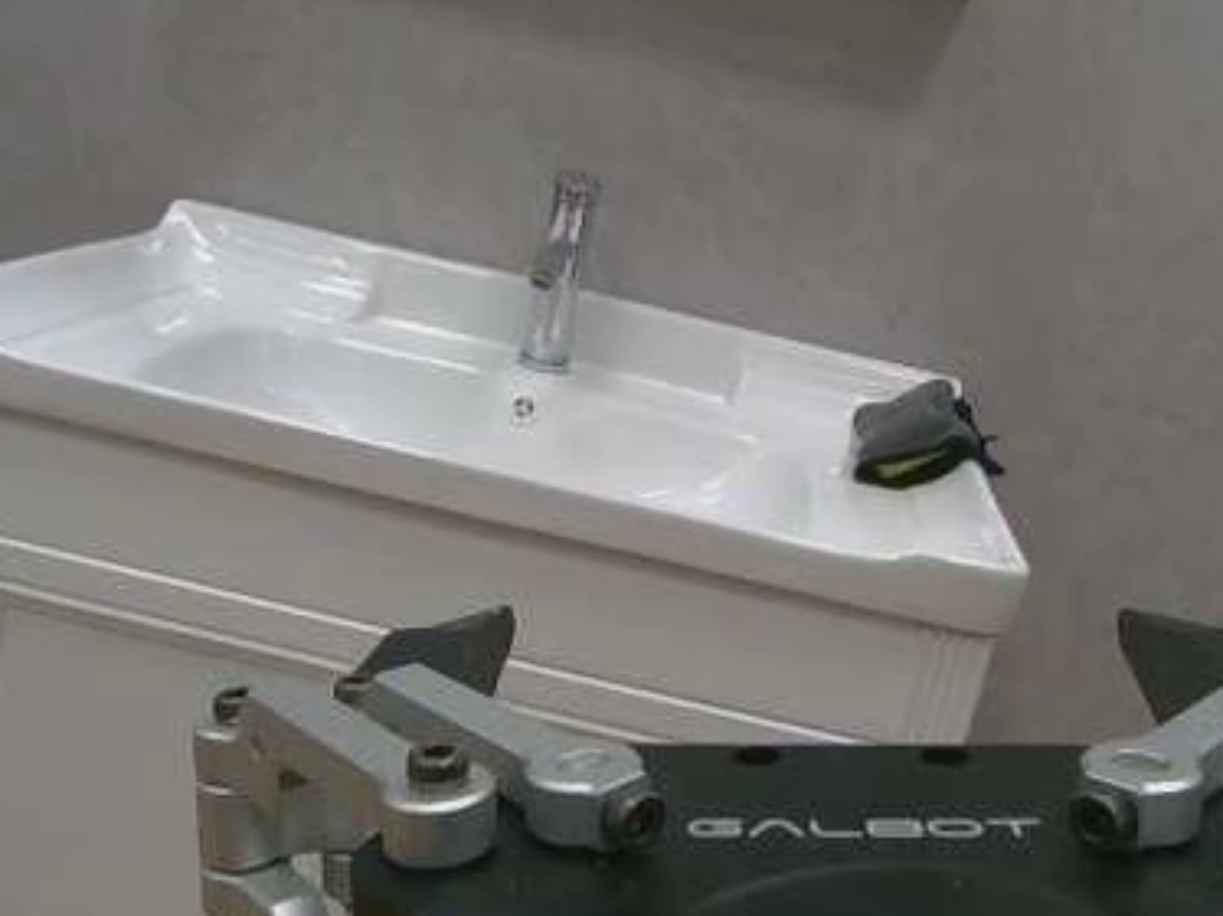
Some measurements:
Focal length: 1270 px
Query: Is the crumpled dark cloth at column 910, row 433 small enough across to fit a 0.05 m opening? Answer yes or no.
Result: No
